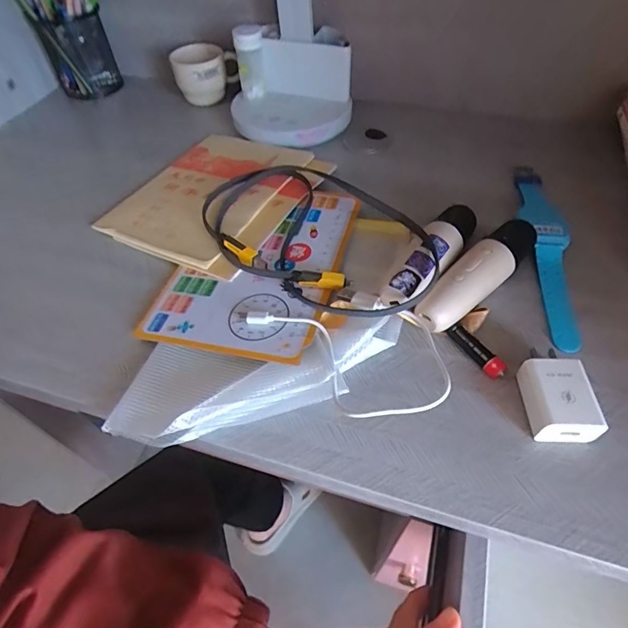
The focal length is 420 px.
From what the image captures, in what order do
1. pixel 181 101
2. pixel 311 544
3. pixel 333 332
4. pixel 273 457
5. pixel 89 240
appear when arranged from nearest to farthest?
1. pixel 273 457
2. pixel 333 332
3. pixel 89 240
4. pixel 181 101
5. pixel 311 544

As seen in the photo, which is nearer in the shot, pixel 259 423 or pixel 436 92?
pixel 259 423

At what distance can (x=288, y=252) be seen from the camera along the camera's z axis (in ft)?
1.206

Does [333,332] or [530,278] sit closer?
[333,332]

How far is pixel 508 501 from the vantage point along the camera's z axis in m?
0.246

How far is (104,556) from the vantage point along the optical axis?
253 mm

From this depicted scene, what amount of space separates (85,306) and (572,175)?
49.2 centimetres

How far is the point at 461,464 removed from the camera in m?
0.260

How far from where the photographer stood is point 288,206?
402 mm

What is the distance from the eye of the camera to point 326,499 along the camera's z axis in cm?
93.2

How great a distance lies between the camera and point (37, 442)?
76.3 centimetres

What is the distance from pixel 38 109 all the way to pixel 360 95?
0.457m

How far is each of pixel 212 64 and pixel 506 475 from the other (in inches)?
21.44

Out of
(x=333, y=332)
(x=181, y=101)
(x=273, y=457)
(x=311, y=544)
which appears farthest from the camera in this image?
(x=311, y=544)

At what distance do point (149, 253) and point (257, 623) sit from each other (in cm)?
29.8

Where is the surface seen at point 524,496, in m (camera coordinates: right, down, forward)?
(0.124, 0.108, 0.248)

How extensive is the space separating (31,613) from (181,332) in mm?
182

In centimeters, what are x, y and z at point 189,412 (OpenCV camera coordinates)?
(-7.8, 6.2, 26.5)

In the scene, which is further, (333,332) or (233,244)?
(233,244)

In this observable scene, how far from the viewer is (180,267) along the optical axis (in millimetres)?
366

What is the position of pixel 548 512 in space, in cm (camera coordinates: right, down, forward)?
(13.5, 11.4, 24.2)

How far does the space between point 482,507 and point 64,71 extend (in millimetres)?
728

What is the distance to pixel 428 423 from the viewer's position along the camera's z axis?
27.7 cm
